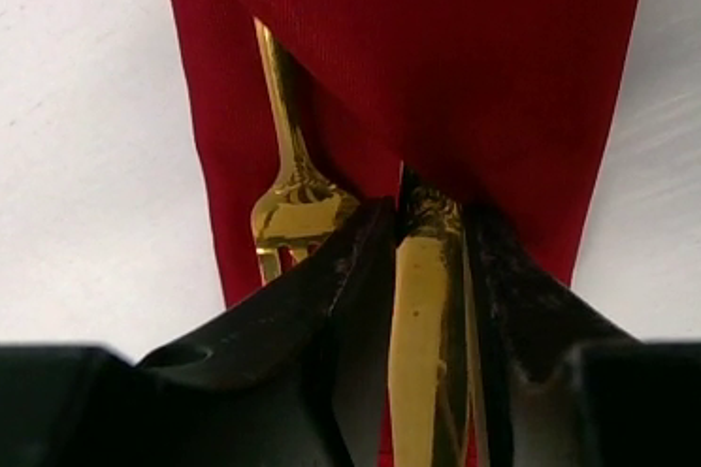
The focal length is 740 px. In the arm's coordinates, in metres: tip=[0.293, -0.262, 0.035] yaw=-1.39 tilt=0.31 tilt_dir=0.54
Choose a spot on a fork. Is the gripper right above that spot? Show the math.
Fork: pixel (304, 206)
Spot straight below the gripper: (428, 211)
Gap right in the picture: about -0.024 m
Gap up in the picture: about 0.000 m
Picture right, in the arm's axes = (cos(yaw), sin(yaw)) = (cos(-1.39), sin(-1.39)) = (0.180, -0.984)
Picture up, in the arm's axes = (-sin(yaw), cos(yaw)) = (0.984, 0.180)
Move = gap right * picture right + gap up * picture up = -0.024 * (0.180, -0.984) + 0.000 * (0.984, 0.180) = (-0.004, 0.024) m
New position = tip + move = (0.293, -0.262) + (-0.004, 0.024) = (0.289, -0.238) m
Distance to move = sqrt((-0.004)^2 + 0.024^2) = 0.024 m
Lined up (within 0.02 m)? 0.024 >= 0.02, so no
